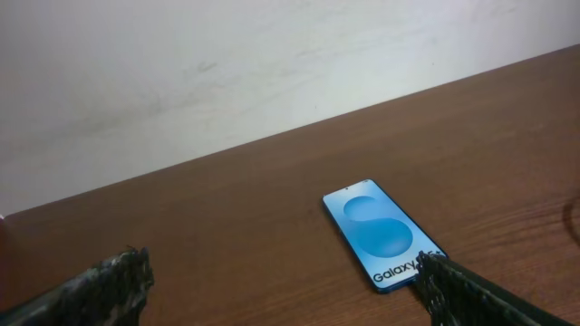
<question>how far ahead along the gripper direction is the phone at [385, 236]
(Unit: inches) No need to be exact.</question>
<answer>I'd say 7 inches.</answer>
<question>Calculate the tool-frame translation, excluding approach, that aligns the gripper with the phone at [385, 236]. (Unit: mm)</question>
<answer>You'd move 101 millimeters right and 133 millimeters down.</answer>
